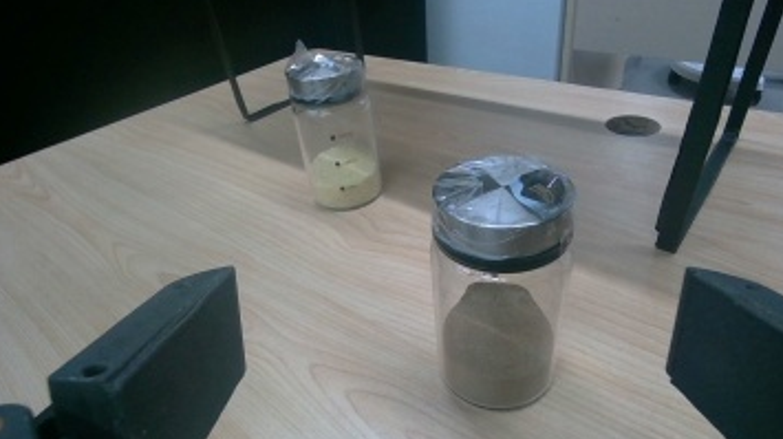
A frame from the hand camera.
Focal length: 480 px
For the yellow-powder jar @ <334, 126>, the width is 6.6 cm.
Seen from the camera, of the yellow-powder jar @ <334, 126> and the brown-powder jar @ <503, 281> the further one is the yellow-powder jar.
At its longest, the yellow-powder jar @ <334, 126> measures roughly 13.0 cm.
